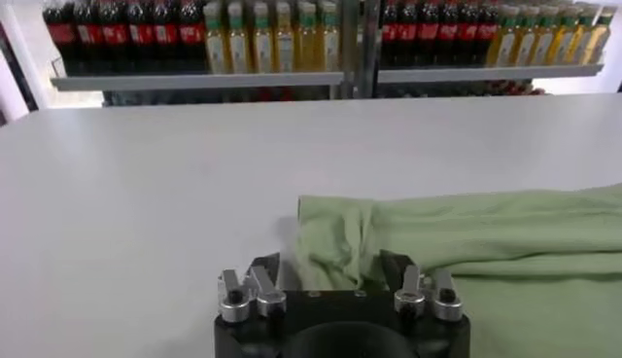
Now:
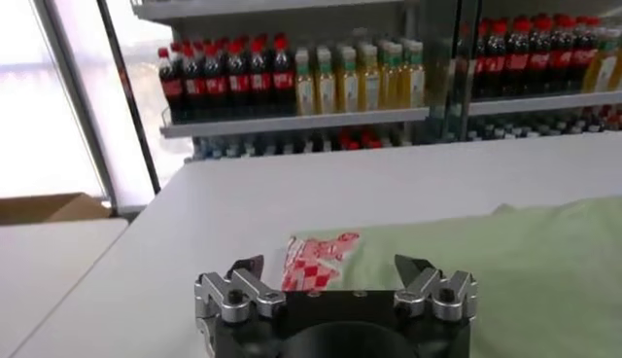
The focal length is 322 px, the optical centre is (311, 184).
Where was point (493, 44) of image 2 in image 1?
[405, 11]
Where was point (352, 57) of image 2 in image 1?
[264, 14]
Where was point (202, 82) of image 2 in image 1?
[97, 29]
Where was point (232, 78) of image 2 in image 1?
[133, 27]
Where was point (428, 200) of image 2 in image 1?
[266, 151]
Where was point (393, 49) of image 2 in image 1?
[307, 8]
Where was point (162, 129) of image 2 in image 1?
[54, 80]
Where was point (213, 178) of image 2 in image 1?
[58, 126]
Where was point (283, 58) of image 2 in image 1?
[189, 10]
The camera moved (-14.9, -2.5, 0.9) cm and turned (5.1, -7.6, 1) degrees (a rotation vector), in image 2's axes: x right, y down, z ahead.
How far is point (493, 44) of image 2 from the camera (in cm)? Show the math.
Same point in image 1: (405, 11)
Lens distortion: small
Without the rotation = (405, 11) rotated by (-5.1, 7.6, -1) degrees = (445, 37)
Shift in x = 445 - 493 = -48 px
Pixels from centre = 445 - 311 = 134 px
Depth = (focal length · move right - pixels from centre · move ahead) / shift = (322 · (-14.9) - 134 · 0.9) / (-48) = (-4797.8 - 120.6) / (-48) = -4918.4 / (-48) = 102.5 cm
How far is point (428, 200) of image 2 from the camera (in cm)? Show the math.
Same point in image 1: (266, 151)
Lens distortion: small
Without the rotation = (266, 151) rotated by (-5.1, 7.6, -1) degrees = (309, 180)
Shift in x = 309 - 428 = -119 px
Pixels from centre = 309 - 311 = -2 px
Depth = (focal length · move right - pixels from centre · move ahead) / shift = (322 · (-14.9) - (-2) · 0.9) / (-119) = (-4797.8 - (-1.8)) / (-119) = -4796 / (-119) = 40.3 cm
